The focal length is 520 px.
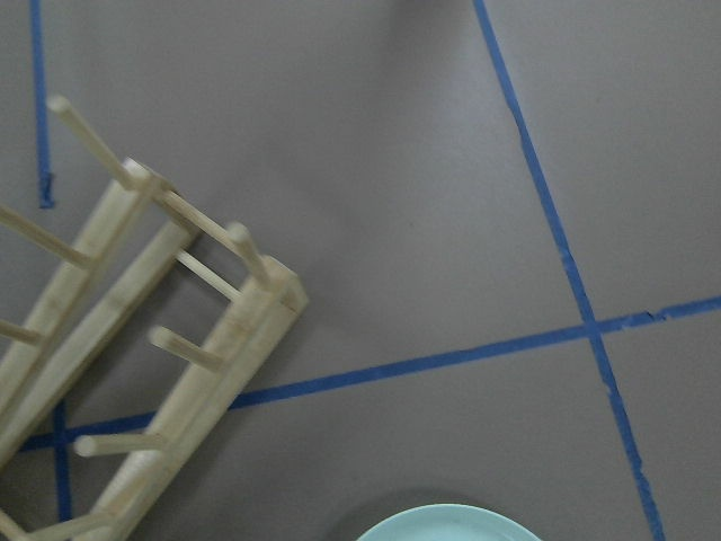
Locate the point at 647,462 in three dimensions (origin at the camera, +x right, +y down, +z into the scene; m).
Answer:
(0.203, 0.134, 0.370)

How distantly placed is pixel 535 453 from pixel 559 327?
0.09 meters

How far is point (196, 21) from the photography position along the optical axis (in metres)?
0.47

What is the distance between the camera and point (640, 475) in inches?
14.48

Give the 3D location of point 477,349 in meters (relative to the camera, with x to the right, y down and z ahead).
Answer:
(0.086, 0.057, 0.388)

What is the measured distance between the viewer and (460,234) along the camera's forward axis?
41.5cm

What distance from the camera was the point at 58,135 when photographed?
0.44 metres

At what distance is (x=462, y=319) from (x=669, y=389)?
6.12 inches

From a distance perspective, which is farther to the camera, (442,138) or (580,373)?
(442,138)

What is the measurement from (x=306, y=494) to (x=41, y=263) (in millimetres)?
282

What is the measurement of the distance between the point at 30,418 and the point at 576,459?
1.294 ft

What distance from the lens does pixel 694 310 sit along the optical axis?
0.39 metres

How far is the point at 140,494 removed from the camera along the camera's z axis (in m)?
0.35

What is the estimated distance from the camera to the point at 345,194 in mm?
429

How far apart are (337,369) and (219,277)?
0.374 ft

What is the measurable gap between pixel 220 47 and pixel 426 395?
1.130 ft

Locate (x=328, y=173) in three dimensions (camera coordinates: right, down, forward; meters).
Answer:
(-0.027, -0.083, 0.434)

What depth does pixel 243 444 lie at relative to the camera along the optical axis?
0.40m

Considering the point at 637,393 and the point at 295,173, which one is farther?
the point at 295,173

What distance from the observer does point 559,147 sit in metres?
0.42
